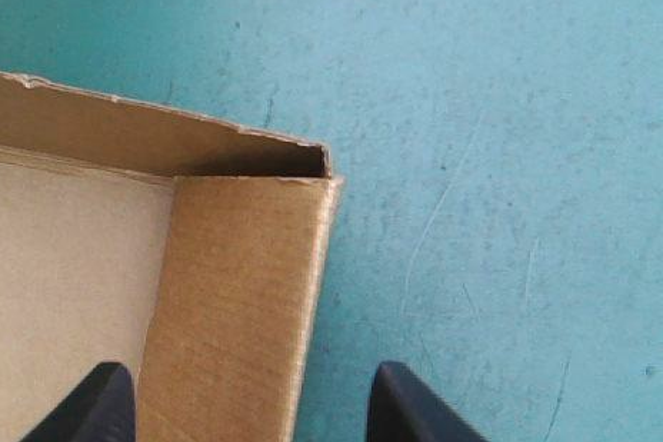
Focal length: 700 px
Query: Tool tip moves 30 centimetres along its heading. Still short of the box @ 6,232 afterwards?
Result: nope
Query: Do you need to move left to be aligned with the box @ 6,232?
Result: yep
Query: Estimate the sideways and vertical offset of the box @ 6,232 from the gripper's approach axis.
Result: left: 10.3 centimetres / down: 3.8 centimetres
